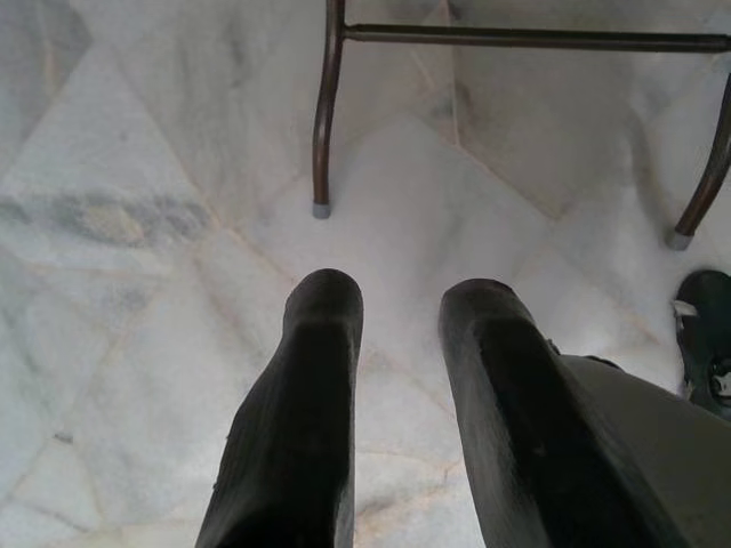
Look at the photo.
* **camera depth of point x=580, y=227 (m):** 0.599
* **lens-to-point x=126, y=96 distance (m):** 0.686
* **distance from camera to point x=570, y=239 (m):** 0.601
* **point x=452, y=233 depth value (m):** 0.620
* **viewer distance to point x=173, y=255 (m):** 0.677
